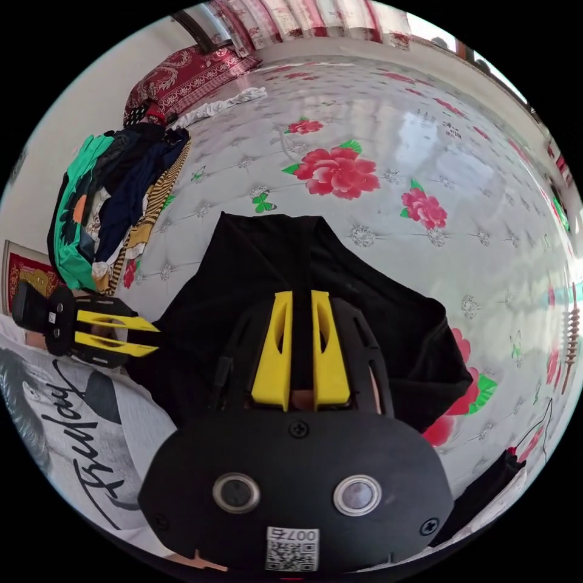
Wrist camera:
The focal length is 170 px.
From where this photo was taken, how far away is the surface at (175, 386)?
roughly 250 millimetres
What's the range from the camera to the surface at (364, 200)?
roughly 235 millimetres
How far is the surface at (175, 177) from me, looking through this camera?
roughly 369 millimetres
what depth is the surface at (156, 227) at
roughly 344 millimetres
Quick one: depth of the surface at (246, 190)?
roughly 289 millimetres
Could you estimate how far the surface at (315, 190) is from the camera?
roughly 256 millimetres
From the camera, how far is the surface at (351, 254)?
roughly 224 millimetres
